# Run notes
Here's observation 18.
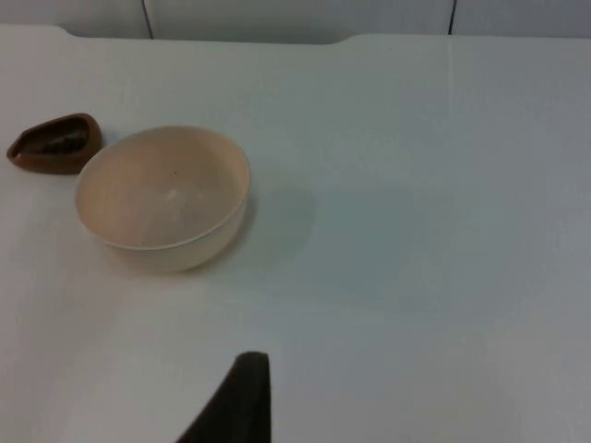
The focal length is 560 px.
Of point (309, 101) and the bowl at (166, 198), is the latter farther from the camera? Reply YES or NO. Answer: NO
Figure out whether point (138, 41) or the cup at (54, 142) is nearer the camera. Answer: cup at (54, 142)
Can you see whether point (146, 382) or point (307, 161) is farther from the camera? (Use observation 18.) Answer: point (307, 161)
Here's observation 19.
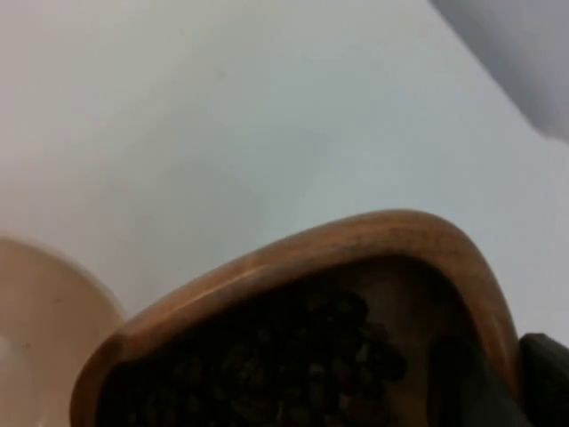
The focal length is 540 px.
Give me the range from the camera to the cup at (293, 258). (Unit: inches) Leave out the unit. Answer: 4.4
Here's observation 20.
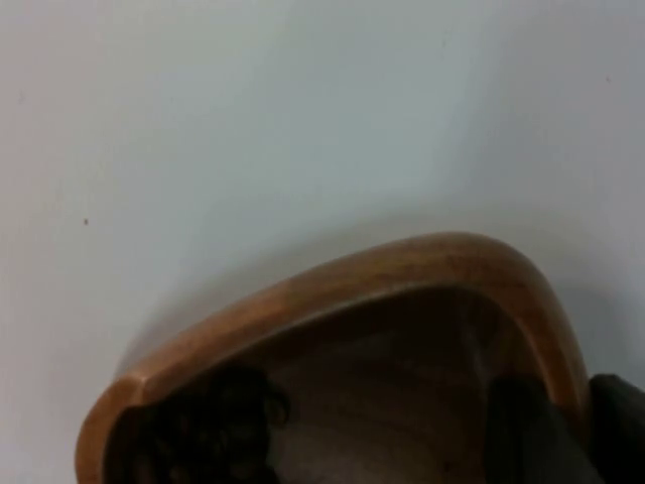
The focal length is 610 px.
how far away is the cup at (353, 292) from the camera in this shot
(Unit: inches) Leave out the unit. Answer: 4.0
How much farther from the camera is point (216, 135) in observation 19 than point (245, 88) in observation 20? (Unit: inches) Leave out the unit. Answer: 10.5
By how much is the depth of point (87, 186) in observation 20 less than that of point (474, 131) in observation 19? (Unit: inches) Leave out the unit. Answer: 15.4
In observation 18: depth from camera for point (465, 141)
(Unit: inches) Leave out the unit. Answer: 23.0
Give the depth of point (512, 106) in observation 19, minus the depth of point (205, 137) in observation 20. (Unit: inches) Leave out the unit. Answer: 16.9
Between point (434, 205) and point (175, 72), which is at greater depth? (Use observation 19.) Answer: point (434, 205)
